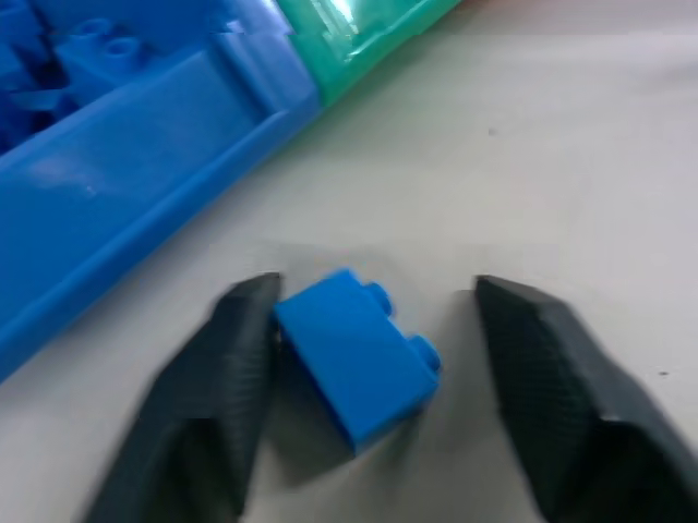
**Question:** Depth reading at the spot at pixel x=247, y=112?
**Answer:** Approximately 9.4 cm.

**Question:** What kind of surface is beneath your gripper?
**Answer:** It is a plain, light-coloured, flat surface with a few small specks.

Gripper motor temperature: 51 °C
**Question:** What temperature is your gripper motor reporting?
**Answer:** My gripper motor is reporting 51 °C.

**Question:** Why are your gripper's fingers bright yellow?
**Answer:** The gripper's fingers aren't yellow; they are black.

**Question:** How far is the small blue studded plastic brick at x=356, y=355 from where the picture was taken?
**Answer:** About 8.6 cm from the camera.

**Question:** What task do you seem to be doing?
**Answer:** Picking up or placing a toy brick.

